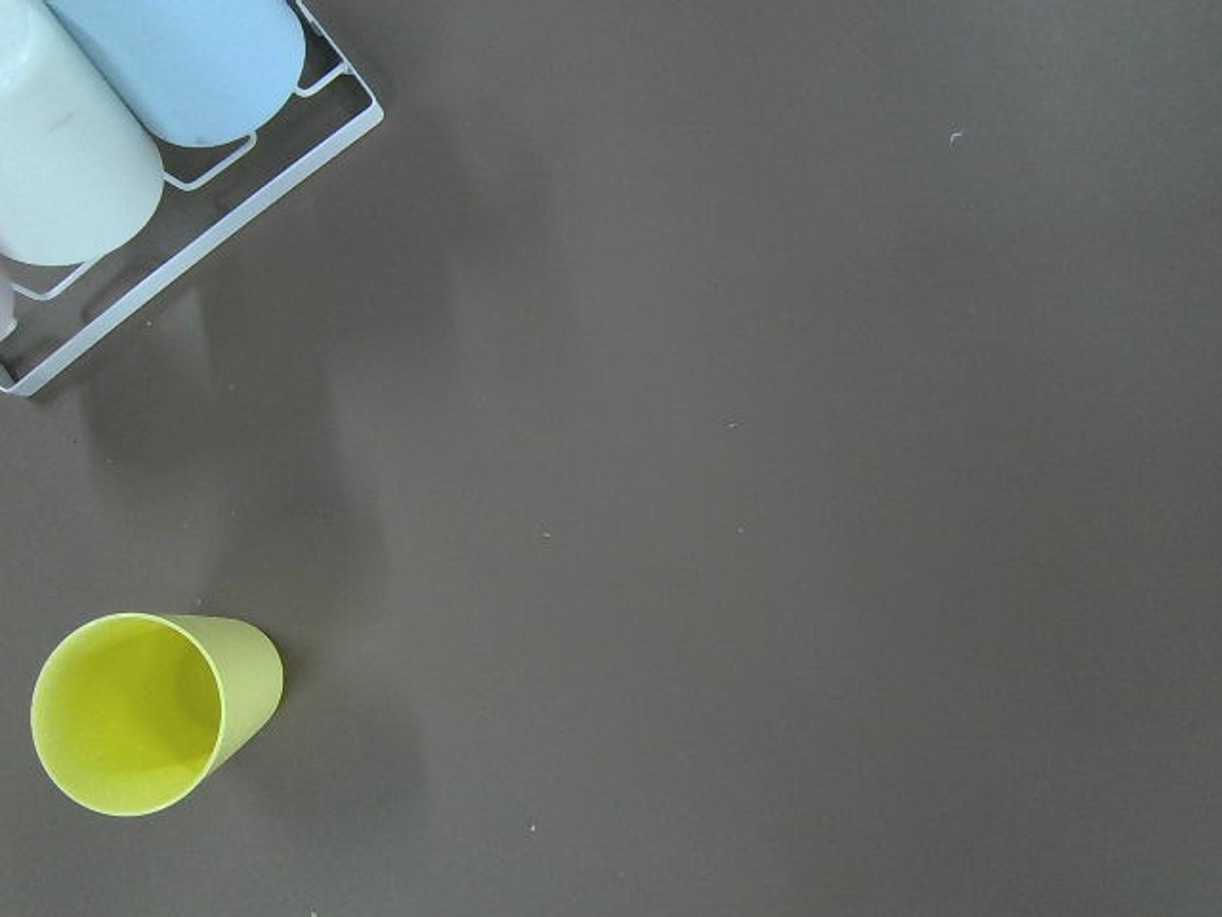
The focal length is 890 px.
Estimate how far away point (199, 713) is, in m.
0.424
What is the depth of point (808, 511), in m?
0.421
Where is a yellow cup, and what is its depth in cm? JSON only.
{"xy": [146, 698], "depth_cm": 41.0}
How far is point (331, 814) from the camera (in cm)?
42.0
